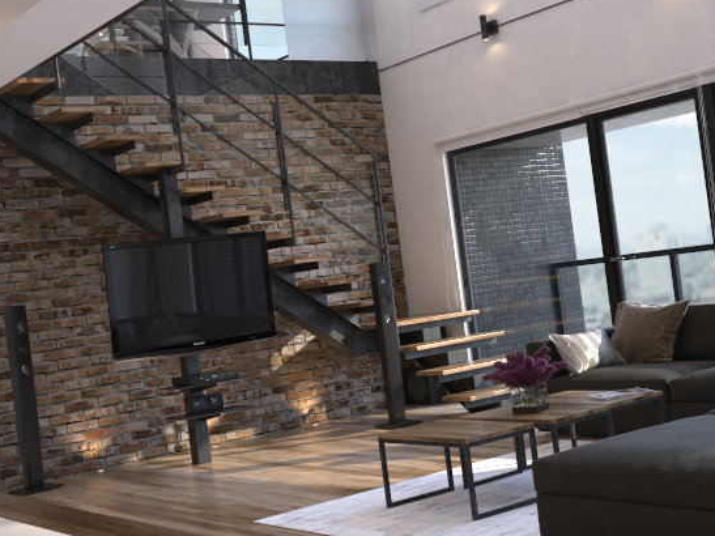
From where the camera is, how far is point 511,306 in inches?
355

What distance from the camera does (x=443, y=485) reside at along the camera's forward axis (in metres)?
5.84

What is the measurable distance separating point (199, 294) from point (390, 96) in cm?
301

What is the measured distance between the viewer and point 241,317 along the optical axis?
792cm

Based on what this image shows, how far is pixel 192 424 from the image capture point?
7819mm

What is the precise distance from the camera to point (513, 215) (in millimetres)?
8910

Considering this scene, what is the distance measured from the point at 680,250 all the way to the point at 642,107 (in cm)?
100

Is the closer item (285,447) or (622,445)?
(622,445)

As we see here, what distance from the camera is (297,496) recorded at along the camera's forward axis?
20.1ft

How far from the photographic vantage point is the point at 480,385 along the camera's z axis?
28.2ft

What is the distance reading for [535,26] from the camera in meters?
8.44

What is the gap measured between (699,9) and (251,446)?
429 cm

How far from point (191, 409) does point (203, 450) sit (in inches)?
13.0

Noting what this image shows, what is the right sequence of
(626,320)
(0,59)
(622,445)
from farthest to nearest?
(626,320)
(0,59)
(622,445)

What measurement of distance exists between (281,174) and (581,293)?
7.66ft

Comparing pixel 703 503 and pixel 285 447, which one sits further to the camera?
pixel 285 447

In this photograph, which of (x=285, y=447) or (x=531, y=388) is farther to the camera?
(x=285, y=447)

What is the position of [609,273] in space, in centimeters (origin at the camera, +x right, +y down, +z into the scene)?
(179, 4, 815)

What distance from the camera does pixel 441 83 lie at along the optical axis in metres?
9.34

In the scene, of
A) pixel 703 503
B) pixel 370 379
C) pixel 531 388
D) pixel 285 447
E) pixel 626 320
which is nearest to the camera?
pixel 703 503

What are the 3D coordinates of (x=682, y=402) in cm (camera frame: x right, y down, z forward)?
(174, 72, 616)

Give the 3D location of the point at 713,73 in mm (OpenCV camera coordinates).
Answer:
(2239, -1222, 7218)

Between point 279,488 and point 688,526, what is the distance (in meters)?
3.15
